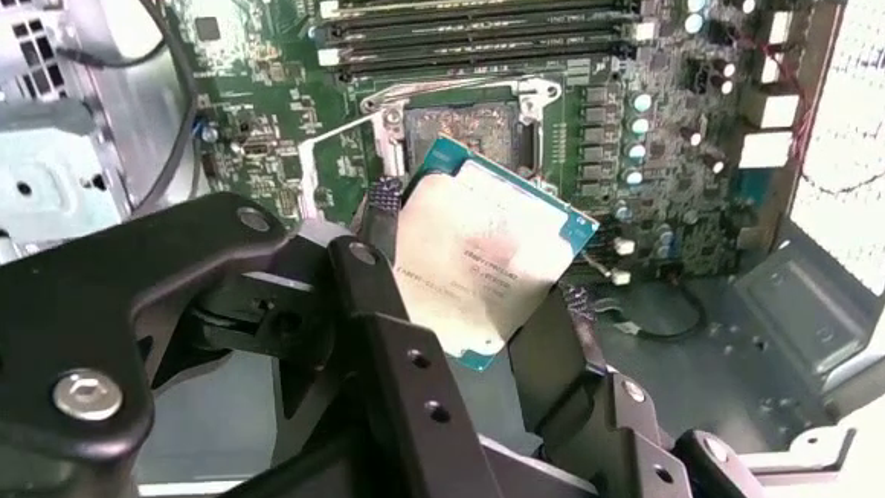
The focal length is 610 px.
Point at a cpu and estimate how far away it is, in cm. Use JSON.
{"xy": [489, 257], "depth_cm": 14.4}
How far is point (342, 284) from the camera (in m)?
0.10
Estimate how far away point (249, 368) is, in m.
0.34
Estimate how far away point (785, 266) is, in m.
0.29
